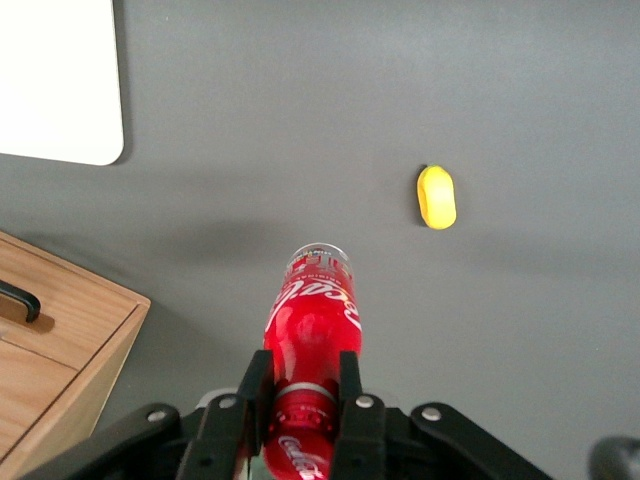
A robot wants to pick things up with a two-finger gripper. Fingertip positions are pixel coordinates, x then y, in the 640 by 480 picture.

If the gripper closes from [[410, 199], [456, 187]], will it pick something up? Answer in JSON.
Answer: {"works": true}

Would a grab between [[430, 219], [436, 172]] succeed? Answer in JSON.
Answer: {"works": false, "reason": "too_narrow"}

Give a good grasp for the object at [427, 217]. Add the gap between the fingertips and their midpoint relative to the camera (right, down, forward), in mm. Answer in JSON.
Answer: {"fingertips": [[411, 198], [455, 192]], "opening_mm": 60, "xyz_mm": [146, -61, 519]}

